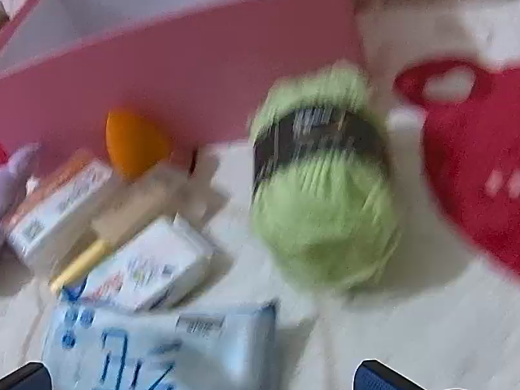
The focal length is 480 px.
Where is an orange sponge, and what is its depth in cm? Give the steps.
Pixel: (134, 139)
Endpoints: (108, 154), (154, 124)
Size in pixels = √((154 − 108)² + (154 − 124)²) = 55 px
Real size ≈ 3.6 cm
Depth = focal length × real size / size in pixels = 480 × 3.6 / 55 = 31.4 cm
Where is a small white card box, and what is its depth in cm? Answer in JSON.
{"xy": [157, 265], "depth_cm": 26.3}
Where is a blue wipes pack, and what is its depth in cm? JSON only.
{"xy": [167, 379], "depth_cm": 21.1}
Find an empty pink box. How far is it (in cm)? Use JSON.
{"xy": [193, 54], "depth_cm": 26.7}
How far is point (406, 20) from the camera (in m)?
0.352
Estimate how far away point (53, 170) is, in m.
0.372
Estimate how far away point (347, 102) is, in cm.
22.1
